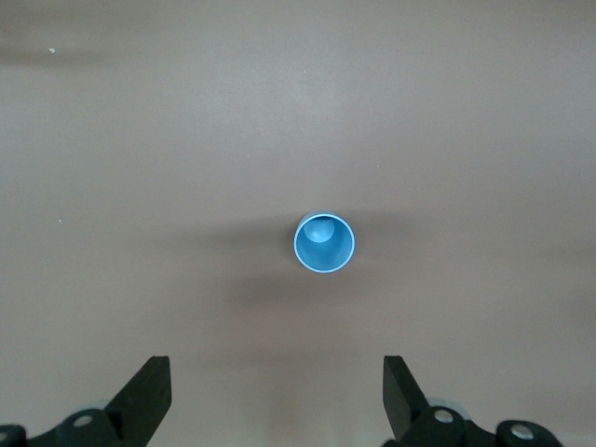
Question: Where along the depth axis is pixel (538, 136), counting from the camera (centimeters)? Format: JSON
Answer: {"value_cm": 54.4}

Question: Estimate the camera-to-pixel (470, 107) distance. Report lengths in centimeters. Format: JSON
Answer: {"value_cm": 53.3}

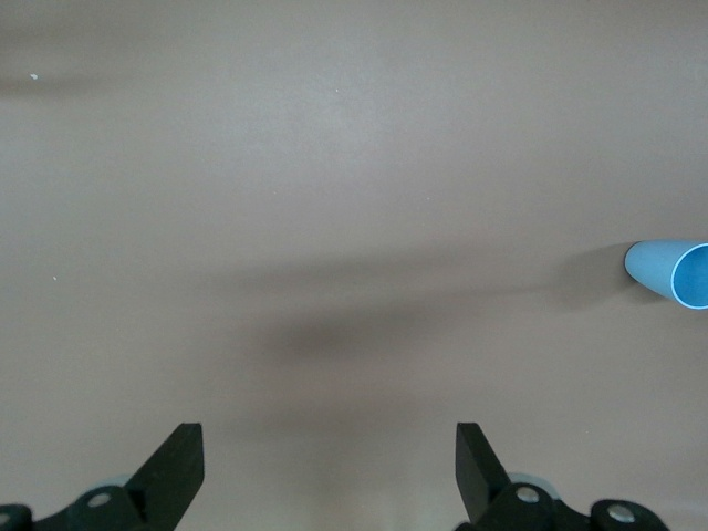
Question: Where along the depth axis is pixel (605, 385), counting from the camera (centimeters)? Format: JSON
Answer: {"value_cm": 62.6}

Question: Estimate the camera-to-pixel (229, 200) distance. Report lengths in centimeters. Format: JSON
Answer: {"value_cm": 54.3}

